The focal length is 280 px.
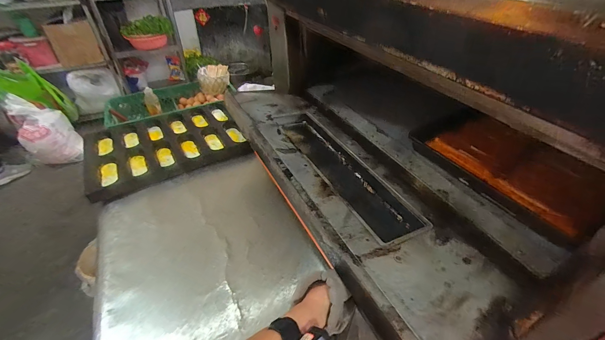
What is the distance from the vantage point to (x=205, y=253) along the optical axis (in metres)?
0.777

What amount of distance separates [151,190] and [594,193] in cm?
121.9

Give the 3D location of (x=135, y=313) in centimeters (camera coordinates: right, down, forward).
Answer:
(-38.9, 33.4, 64.4)

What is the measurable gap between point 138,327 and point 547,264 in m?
0.839

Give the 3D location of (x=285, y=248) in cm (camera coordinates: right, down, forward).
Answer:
(-4.9, 21.9, 77.4)

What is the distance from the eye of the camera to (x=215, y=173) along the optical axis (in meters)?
1.015

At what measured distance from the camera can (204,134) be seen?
3.832ft

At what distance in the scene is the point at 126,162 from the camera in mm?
1035

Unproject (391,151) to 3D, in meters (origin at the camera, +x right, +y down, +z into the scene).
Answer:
(0.246, -0.052, 0.765)

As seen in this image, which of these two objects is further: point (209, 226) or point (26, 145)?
point (26, 145)

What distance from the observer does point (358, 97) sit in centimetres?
96.7

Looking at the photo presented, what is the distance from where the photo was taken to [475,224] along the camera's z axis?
0.574 meters

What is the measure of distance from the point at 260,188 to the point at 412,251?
1.842ft

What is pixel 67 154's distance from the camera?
83.08 inches

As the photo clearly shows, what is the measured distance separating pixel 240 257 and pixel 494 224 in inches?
23.87

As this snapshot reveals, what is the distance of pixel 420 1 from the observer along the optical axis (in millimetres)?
442

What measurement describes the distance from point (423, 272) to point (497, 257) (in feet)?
0.563

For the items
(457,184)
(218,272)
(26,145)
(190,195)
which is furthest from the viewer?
(26,145)

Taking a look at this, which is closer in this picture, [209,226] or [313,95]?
[209,226]

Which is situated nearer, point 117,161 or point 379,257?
point 379,257

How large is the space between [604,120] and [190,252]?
0.849 meters

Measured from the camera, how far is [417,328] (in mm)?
393

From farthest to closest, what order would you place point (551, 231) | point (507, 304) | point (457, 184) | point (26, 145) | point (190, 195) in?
point (26, 145)
point (190, 195)
point (457, 184)
point (551, 231)
point (507, 304)
